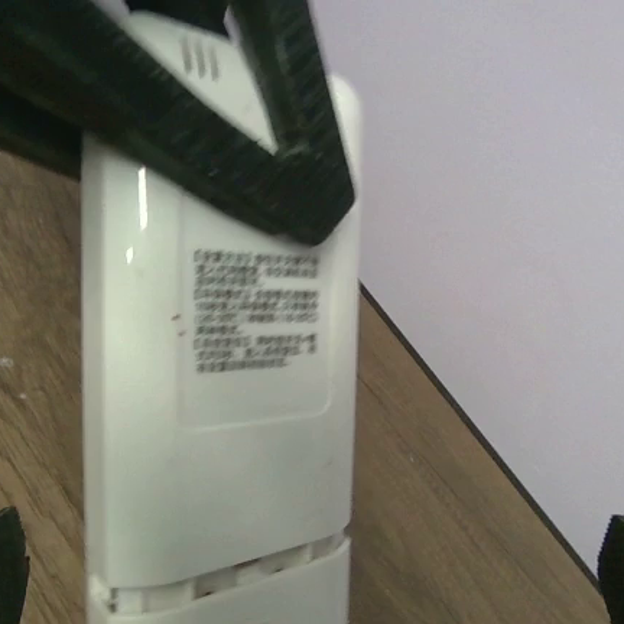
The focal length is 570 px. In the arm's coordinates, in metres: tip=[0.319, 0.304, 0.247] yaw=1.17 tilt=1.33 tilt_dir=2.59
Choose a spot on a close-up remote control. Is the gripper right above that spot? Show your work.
Close-up remote control: at (218, 477)
Going straight down, the gripper lands at: (275, 596)
Gap right in the image ≈ -0.021 m
Gap up in the image ≈ 0.011 m
Image right, in the arm's axes = (cos(yaw), sin(yaw)) = (cos(1.17), sin(1.17)) = (0.390, 0.921)
Image up, in the arm's axes = (-sin(yaw), cos(yaw)) = (-0.921, 0.390)
Move = gap right * image right + gap up * image up = -0.021 * (0.390, 0.921) + 0.011 * (-0.921, 0.390) = (-0.018, -0.015) m
New position = tip + move = (0.319, 0.304) + (-0.018, -0.015) = (0.301, 0.289) m
Length of the move = sqrt((-0.018)^2 + (-0.015)^2) = 0.023 m
Lined up (within 0.02 m)? 0.023 >= 0.02, so no
